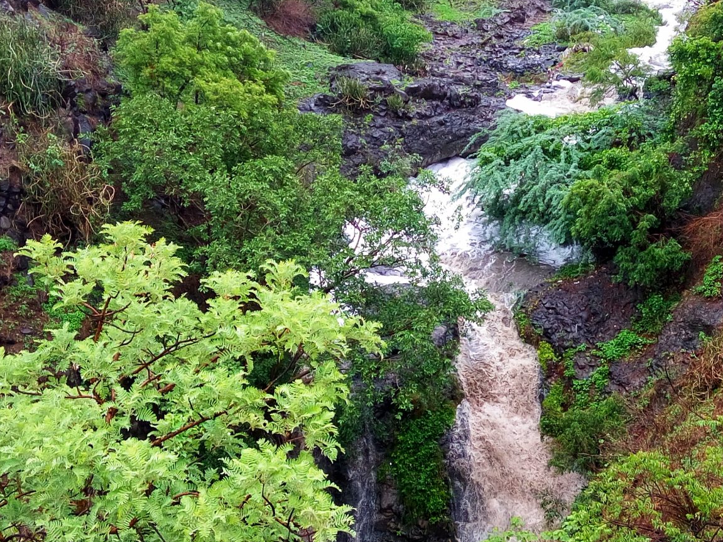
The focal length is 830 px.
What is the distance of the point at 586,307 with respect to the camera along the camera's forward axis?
14.4m

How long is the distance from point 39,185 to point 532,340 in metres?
8.11

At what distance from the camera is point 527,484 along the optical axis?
12824 millimetres

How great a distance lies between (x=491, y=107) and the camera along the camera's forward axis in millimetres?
21041

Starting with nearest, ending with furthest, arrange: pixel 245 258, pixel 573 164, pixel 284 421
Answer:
pixel 284 421, pixel 245 258, pixel 573 164

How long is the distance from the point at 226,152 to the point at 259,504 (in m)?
8.29

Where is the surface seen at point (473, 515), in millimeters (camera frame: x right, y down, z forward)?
(1770, 3834, 12713)

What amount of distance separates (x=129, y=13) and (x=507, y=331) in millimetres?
10191

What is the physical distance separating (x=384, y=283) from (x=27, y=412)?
10175mm

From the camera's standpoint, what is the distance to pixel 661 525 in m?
6.11

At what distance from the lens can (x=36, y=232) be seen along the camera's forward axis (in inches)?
524

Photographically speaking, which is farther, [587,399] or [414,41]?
[414,41]

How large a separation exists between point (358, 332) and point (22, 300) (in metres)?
7.28

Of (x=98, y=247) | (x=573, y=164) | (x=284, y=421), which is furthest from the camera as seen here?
(x=573, y=164)

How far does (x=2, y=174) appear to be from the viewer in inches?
526

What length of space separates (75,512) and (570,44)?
2242 cm

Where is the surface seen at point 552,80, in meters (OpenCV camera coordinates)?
(5.31, -5.30, 22.56)

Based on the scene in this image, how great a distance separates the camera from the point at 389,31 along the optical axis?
23067 mm

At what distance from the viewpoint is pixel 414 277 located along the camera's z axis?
11.9 m

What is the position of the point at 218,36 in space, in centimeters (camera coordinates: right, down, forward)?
(-214, -370, 1402)

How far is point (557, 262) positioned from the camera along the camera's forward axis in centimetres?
1570

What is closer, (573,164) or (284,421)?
(284,421)

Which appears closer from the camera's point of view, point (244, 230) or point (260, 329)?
point (260, 329)
